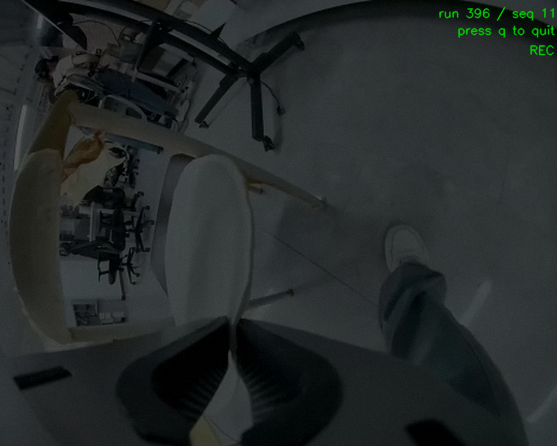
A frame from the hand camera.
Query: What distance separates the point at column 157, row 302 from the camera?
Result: 177.2 cm
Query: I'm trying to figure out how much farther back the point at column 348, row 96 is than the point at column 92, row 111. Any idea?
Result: 46.2 cm
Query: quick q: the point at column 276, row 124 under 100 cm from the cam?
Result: yes
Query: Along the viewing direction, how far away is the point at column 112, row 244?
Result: 143.9 cm
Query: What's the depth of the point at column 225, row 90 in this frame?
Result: 91.7 cm
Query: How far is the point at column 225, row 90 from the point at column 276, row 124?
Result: 47.7 cm
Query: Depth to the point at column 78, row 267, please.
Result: 253.0 cm
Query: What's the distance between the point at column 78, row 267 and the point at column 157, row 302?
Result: 323.2 cm
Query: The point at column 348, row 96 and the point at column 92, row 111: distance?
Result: 72.8 cm
